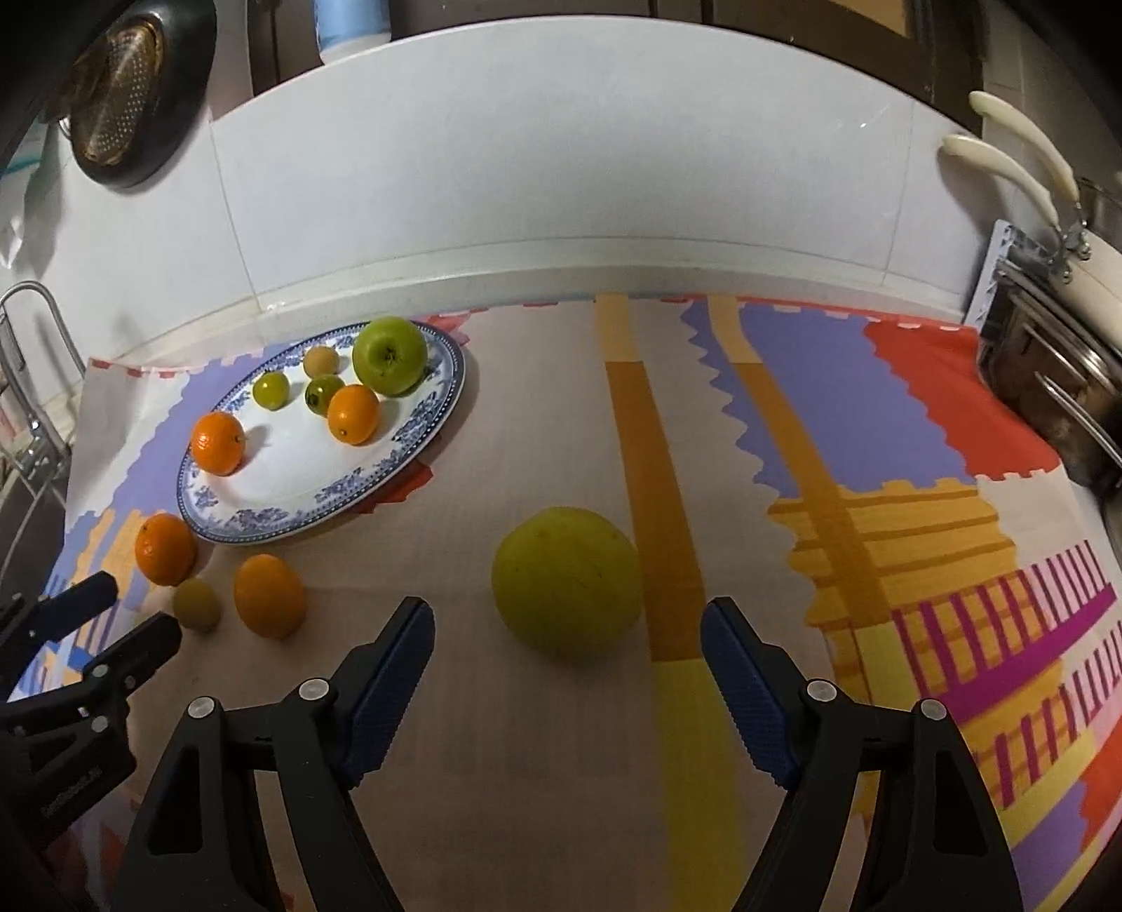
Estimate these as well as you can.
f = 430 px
1. For a 8.2 cm opening, is the large yellow-green fruit narrow enough? Reply YES or NO.
YES
2. Now determine: the colourful patterned mat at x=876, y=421 or the large yellow-green fruit, which is farther from the camera?
The colourful patterned mat
3. The colourful patterned mat and the large yellow-green fruit at x=566, y=586: distance?
24.0 cm
